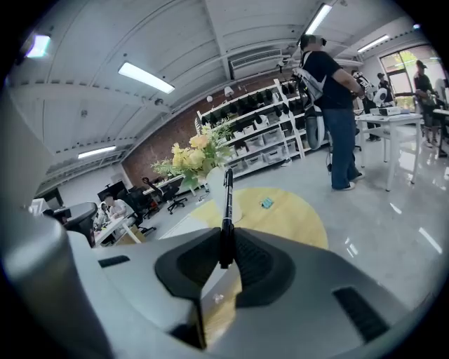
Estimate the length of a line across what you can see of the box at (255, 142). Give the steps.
True size ≈ 38.5 cm
Edge pixels: (247, 146), (263, 140)
Apparent size = √((263 - 247)² + (146 - 140)²) = 17 px
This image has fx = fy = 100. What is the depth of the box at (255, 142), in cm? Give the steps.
Distance from the camera = focal length · true size / apparent size = 100 · 38.5 / 17 = 226.5 cm
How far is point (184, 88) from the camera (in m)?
2.24
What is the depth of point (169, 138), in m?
3.13
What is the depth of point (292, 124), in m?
2.05
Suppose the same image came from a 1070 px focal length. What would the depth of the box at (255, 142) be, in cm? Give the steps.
Distance from the camera = focal length · true size / apparent size = 1070 · 38.5 / 17 = 2423.2 cm
